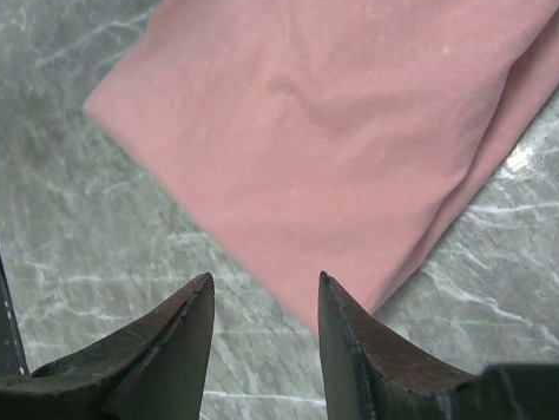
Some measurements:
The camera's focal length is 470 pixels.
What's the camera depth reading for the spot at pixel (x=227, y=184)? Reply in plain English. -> The camera is separated from the spot at pixel (x=227, y=184) by 0.291 meters.
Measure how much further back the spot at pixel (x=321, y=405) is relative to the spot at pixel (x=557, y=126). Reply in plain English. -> The offset in depth of the spot at pixel (x=321, y=405) relative to the spot at pixel (x=557, y=126) is 0.045 meters.
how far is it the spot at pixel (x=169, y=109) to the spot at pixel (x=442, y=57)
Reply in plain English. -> Taking depth into account, the spot at pixel (x=169, y=109) and the spot at pixel (x=442, y=57) are 0.177 meters apart.
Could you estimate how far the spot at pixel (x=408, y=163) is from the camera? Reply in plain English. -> The camera depth at the spot at pixel (x=408, y=163) is 0.229 meters.
